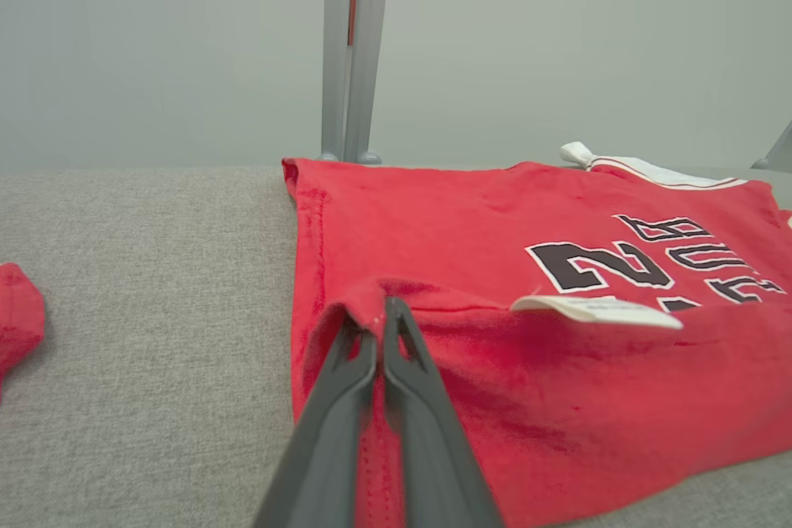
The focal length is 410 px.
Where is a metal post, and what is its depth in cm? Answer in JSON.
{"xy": [347, 80], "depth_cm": 57.4}
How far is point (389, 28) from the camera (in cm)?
54.2
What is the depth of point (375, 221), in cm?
24.5
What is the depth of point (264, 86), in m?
0.55
